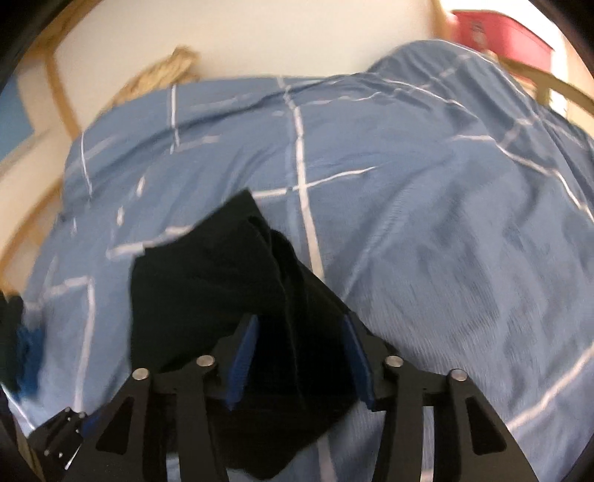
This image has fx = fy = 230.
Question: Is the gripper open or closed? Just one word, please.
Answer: Open

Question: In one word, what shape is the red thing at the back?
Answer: Rectangular

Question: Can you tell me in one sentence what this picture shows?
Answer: A crumpled black cloth lies on a blue fabric with white lines, with the dark fingers of a gripper in front of it.

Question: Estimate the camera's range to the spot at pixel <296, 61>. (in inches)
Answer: 25.9 inches

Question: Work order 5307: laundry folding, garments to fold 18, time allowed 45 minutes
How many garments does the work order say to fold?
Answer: The work order says to fold 18 garments.

